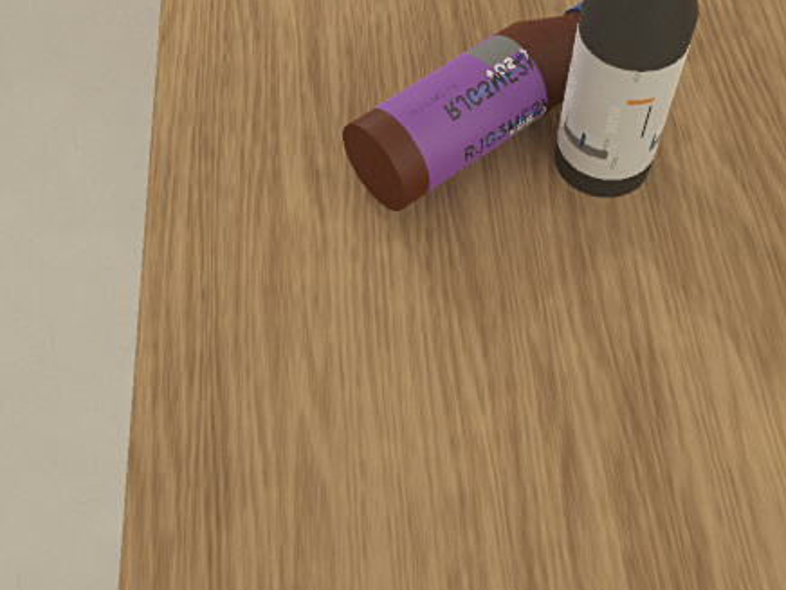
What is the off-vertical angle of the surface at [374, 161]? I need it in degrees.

0

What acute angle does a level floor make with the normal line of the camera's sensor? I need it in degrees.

59

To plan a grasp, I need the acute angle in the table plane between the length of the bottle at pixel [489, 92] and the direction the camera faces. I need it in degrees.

52

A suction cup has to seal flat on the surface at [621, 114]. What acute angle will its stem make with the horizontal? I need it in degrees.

0

